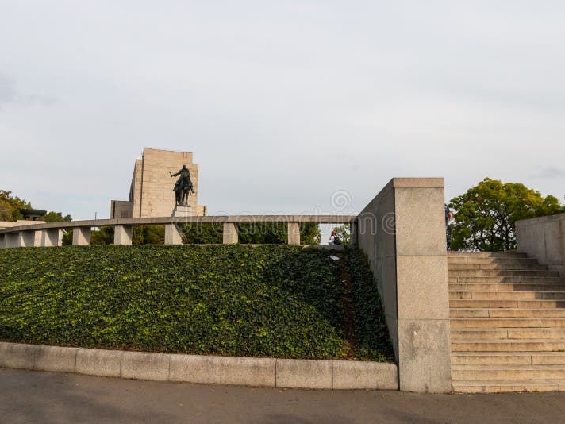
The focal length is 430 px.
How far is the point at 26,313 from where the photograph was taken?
9461mm

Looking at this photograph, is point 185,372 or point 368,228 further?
point 368,228

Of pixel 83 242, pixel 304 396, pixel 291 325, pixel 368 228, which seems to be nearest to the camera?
pixel 304 396

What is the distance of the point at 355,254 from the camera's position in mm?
10940

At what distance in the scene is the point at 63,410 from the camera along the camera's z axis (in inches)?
225

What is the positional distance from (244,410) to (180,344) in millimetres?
2361

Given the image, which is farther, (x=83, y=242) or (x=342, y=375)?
(x=83, y=242)

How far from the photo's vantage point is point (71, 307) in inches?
365

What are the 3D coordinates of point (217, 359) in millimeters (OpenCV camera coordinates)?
(-1052, 2402, 6988)

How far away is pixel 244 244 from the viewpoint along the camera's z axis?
38.0 ft

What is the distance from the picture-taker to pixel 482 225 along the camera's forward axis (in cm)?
3674

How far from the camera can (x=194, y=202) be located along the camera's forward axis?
184 ft

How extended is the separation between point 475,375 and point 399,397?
136cm

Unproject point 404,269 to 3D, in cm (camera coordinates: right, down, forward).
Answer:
(201, 95, 699)

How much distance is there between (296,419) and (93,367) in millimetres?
4113

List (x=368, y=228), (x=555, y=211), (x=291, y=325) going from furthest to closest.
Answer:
(x=555, y=211)
(x=368, y=228)
(x=291, y=325)

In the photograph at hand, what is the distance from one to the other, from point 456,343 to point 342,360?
208 centimetres

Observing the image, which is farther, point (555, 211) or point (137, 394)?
point (555, 211)

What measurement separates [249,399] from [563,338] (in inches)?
227

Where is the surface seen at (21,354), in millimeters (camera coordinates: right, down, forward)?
(-4853, 2655, 8059)

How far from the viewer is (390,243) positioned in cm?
737

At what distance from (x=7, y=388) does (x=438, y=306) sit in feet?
22.8

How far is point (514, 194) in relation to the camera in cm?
3699
